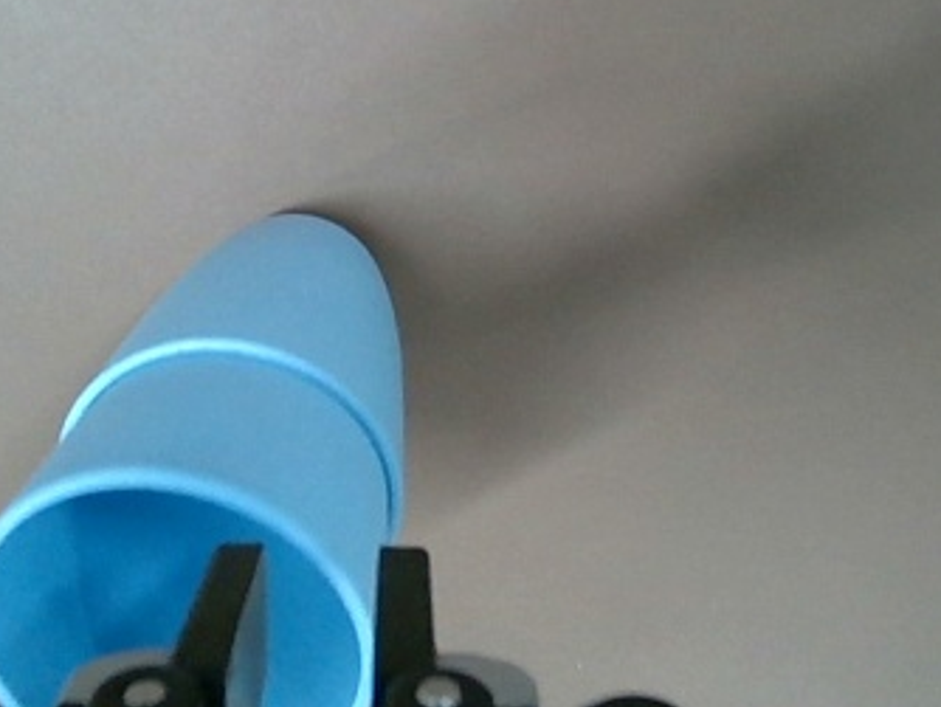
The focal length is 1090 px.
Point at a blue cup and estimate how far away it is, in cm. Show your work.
Location: (252, 415)
Edges: (61, 435), (391, 540)
Size in pixels = sqrt((391 - 61)^2 + (540 - 435)^2) = 346 px
Real size ≈ 6.0 cm
Depth = focal length * real size / size in pixels = 1090 * 6.0 / 346 = 18.9 cm
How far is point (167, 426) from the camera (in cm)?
18.1
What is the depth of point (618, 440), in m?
0.35
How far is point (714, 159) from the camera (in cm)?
32.7
